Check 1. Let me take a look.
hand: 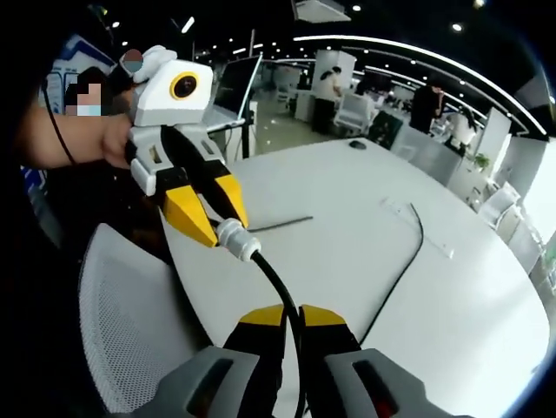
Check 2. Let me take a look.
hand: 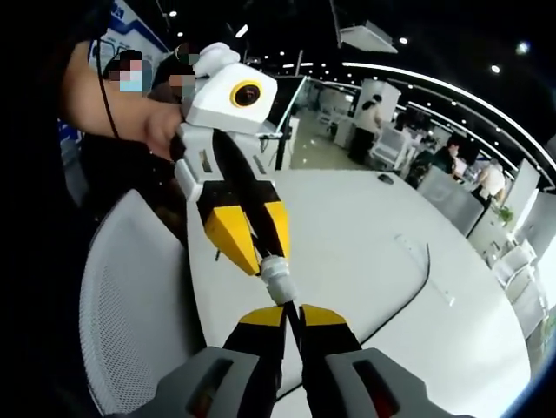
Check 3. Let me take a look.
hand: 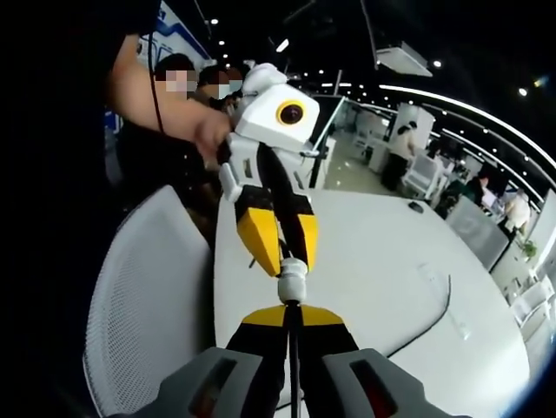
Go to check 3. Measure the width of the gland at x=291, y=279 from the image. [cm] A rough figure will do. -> 2 cm
